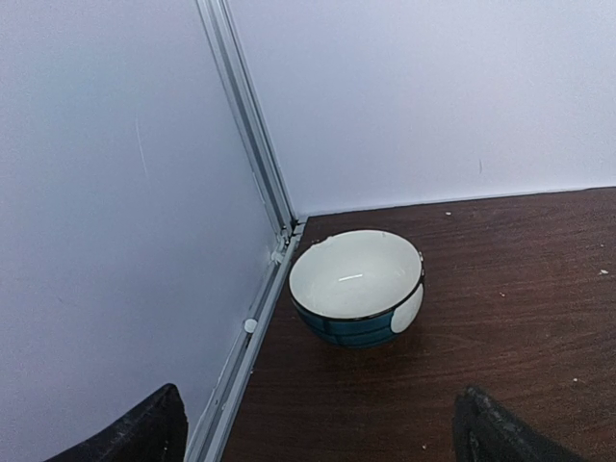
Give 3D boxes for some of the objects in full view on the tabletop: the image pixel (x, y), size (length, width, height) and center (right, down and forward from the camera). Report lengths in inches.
- white and teal bowl: [353, 289], [4.3, 4.3, 2.5], [1.8, 2.3, 11.0] in

